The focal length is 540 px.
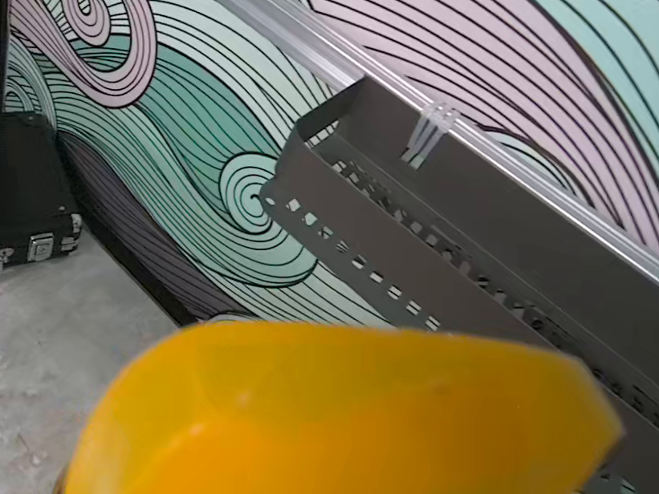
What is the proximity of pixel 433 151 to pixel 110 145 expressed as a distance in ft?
1.382

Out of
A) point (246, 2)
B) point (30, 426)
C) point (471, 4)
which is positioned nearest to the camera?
point (471, 4)

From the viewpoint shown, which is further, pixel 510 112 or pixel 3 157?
pixel 3 157

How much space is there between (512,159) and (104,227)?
1.744ft

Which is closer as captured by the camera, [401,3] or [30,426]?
[401,3]

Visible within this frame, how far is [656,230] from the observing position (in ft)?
1.383

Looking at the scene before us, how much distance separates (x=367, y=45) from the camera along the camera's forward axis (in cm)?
44.7

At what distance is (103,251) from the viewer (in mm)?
675

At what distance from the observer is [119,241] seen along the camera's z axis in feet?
2.332

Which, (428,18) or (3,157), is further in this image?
(3,157)

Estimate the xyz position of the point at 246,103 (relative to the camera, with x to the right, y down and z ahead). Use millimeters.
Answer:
(-84, -136, 533)

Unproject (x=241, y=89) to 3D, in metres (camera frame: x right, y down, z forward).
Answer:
(-0.090, -0.149, 0.530)

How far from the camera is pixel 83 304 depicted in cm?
61.7

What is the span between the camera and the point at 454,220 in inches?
17.46

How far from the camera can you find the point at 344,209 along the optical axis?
1.087 feet

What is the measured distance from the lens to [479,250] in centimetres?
44.6

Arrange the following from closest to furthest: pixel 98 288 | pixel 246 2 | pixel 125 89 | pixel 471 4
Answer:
pixel 471 4 < pixel 246 2 < pixel 125 89 < pixel 98 288

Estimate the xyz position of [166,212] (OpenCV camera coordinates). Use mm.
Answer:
(-204, -39, 650)

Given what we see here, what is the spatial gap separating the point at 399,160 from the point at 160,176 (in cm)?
32.0

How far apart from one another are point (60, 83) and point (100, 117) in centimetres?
7.9

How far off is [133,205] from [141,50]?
197mm

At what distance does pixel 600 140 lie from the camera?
0.409 m

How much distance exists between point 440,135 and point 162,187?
353 millimetres
